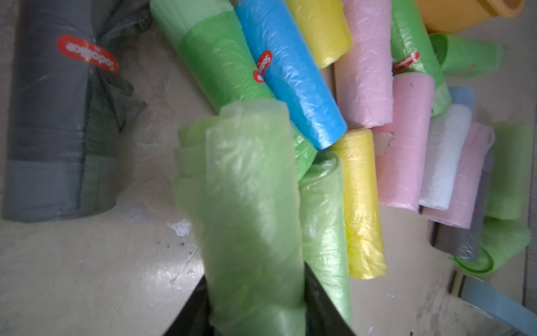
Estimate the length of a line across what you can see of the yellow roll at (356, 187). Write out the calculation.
True size ~ 12.9 cm
Edge pixels: (350, 130), (366, 278)
Size in pixels = sqrt((366 - 350)**2 + (278 - 130)**2) = 149 px
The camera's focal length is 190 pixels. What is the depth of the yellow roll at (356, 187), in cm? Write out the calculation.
Depth = focal length * true size / size in pixels = 190 * 12.9 / 149 = 16.4 cm
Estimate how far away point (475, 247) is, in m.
0.250
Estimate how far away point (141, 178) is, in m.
0.138
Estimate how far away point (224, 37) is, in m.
0.116
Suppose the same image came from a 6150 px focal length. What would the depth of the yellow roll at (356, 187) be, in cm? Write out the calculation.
Depth = focal length * true size / size in pixels = 6150 * 12.9 / 149 = 532.4 cm
